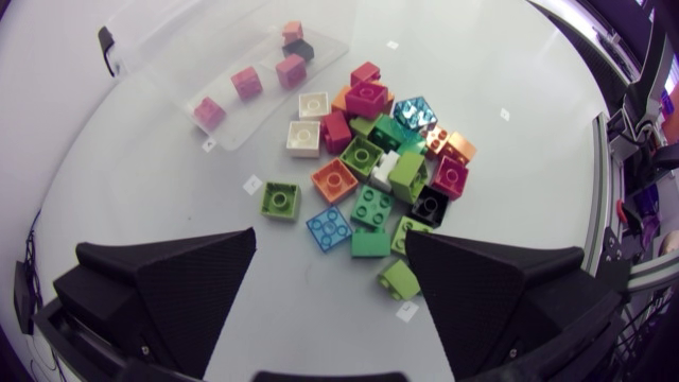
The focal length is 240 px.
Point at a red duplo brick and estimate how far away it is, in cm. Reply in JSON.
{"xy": [335, 132], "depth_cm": 22.7}
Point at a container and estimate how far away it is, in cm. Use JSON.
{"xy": [189, 41], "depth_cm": 12.4}
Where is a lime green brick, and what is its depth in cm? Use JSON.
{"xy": [397, 279], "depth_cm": 17.3}
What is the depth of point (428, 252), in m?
0.08
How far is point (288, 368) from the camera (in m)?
0.17
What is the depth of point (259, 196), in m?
0.24
